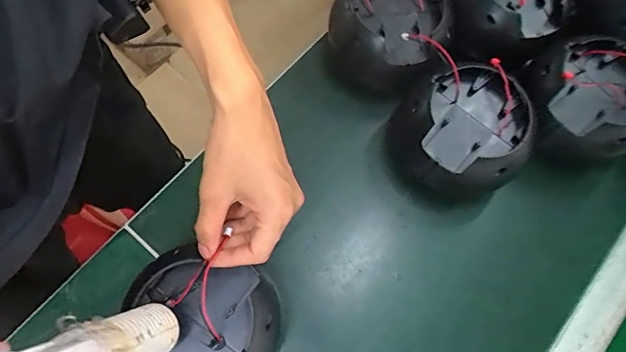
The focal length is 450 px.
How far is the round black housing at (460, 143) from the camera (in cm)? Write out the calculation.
Endpoints: (384, 135), (534, 134)
Real size ≈ 15.1 cm
Size in pixels = √((534 - 384)² + (135 - 134)²) = 150 px
Distance = focal length · real size / size in pixels = 450 · 15.1 / 150 = 45.3 cm
